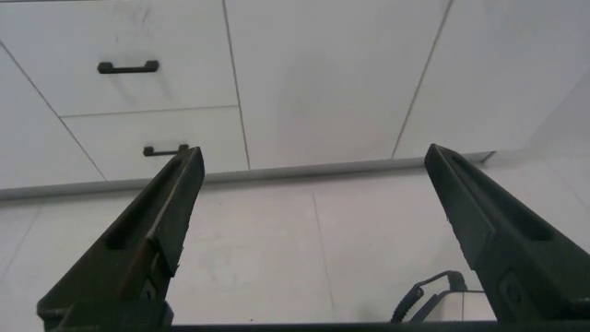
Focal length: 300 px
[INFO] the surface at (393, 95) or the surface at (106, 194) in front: The surface at (393, 95).
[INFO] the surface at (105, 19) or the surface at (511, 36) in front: The surface at (105, 19).
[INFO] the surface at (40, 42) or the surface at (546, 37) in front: The surface at (40, 42).
